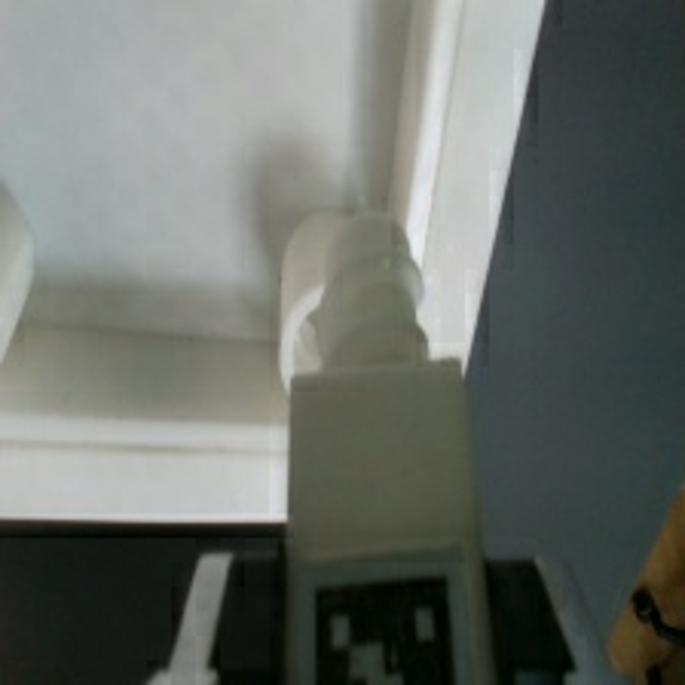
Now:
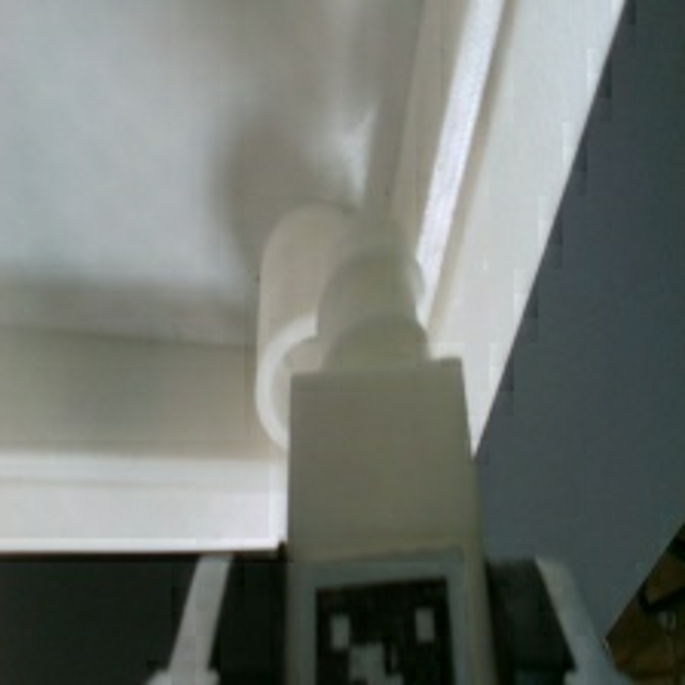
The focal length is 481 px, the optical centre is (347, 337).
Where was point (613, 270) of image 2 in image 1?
[575, 268]
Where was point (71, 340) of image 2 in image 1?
[126, 336]
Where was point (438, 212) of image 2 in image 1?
[420, 195]
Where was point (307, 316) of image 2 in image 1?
[320, 288]
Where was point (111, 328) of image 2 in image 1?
[158, 326]
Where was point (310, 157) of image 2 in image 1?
[321, 172]
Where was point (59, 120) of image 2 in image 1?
[127, 147]
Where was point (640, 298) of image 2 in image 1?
[602, 293]
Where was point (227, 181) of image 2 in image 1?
[256, 195]
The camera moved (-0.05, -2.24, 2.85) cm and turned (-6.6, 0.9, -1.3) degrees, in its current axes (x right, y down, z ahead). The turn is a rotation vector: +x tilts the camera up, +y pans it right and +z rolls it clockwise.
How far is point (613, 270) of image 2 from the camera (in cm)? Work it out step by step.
Match in image 1: (575, 268)
Lens distortion: small, but non-square pixels can throw off triangulation
Depth by eye: about 16.0 cm
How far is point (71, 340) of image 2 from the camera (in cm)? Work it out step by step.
Match in image 1: (126, 336)
Lens distortion: small
With the camera's turn undone = (126, 336) rotated by (6.6, -0.9, 1.3) degrees = (116, 275)
Parallax in y = 275 - 340 = -65 px
Pixels from centre = 275 - 337 = -62 px
Depth = (focal length * move down - pixels from centre * move ahead) / parallax = (481 * (-2.24) - (-62) * 2.85) / (-65) = (-1077.44 - (-176.7)) / (-65) = -900.74 / (-65) = 13.9 cm
